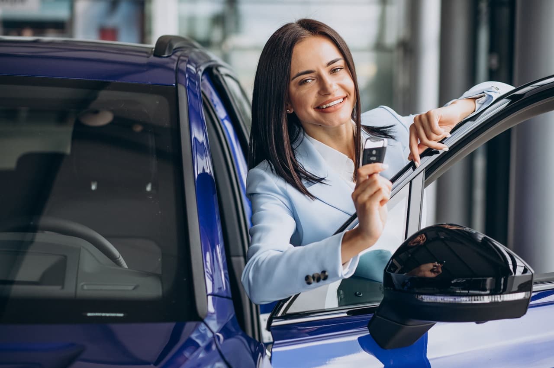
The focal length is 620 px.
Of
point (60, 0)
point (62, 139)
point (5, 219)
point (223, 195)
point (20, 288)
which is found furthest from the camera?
point (60, 0)

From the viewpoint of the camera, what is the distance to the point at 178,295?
4.11 ft

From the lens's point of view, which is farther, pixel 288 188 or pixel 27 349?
pixel 288 188

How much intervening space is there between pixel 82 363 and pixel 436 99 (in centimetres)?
654

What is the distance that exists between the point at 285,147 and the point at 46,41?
84cm

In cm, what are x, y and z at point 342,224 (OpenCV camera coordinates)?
(15, 9, 139)

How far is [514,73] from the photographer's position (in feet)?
11.1

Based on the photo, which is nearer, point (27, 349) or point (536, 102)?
point (27, 349)

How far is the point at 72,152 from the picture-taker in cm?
175

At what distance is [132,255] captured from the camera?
4.58 ft

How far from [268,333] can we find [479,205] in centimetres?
585

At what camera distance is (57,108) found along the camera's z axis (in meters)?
1.59

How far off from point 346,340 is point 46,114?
49.9 inches

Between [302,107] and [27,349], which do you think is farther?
[302,107]

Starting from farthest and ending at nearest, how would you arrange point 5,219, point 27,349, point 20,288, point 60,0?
1. point 60,0
2. point 5,219
3. point 20,288
4. point 27,349

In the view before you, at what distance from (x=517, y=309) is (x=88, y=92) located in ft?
3.69

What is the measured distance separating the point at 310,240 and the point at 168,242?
321 mm

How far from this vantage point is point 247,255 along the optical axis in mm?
1294

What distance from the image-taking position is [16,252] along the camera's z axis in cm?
138

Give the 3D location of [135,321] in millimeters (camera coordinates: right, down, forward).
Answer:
(-272, 263, 1180)

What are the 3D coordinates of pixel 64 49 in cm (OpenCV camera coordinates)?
(-59, -37, 170)

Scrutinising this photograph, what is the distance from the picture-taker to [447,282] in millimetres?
1016

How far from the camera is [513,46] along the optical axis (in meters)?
3.42
